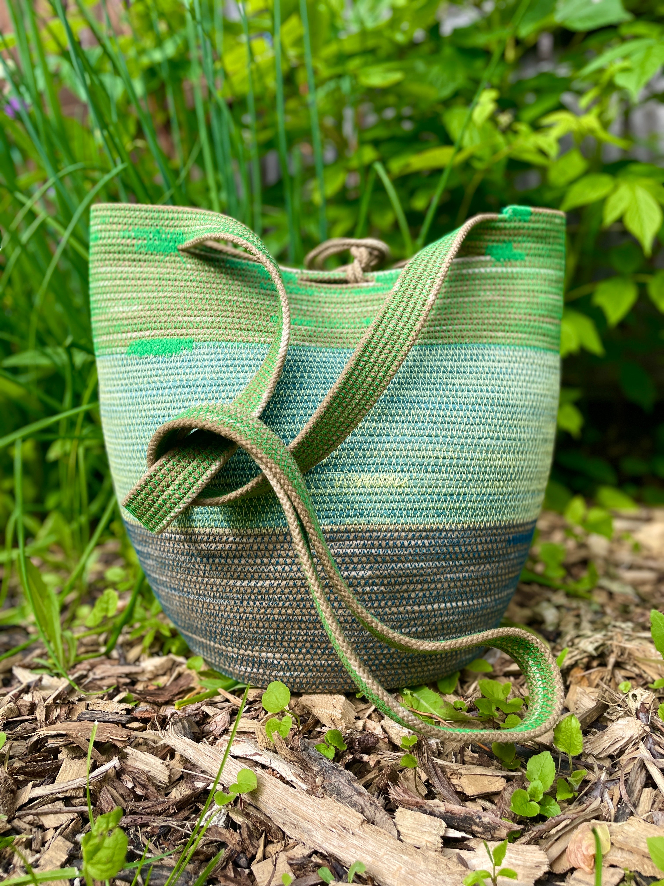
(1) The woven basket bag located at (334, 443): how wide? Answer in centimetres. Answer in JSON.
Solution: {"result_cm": 30.9}
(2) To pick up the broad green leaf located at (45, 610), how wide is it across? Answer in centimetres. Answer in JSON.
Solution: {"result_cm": 1.8}
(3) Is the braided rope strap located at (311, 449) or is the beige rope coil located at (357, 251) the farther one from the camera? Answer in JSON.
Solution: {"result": "beige rope coil"}
